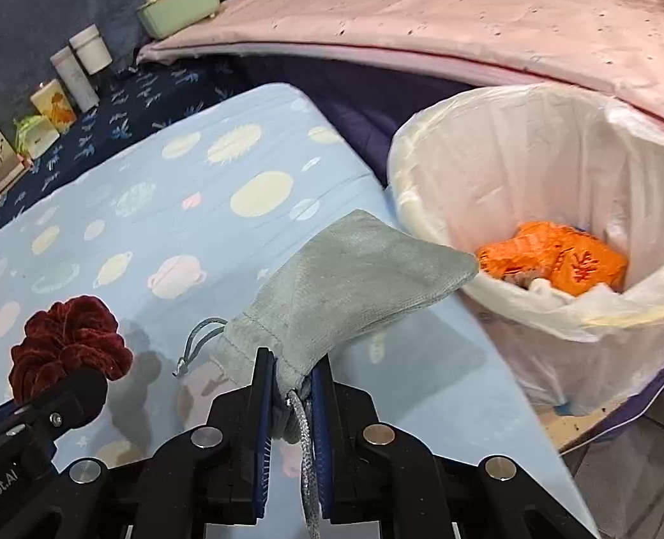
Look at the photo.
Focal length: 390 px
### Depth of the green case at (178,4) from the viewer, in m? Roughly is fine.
That's 0.74 metres.

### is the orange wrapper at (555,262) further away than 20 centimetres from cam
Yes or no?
yes

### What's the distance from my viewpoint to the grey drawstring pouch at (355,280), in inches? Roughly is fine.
6 inches.

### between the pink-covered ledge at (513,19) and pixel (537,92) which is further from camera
The pink-covered ledge at (513,19), by depth.

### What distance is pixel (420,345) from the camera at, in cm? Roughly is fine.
Its depth is about 20 centimetres.

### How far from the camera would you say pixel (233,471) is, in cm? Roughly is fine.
Close to 7 centimetres.

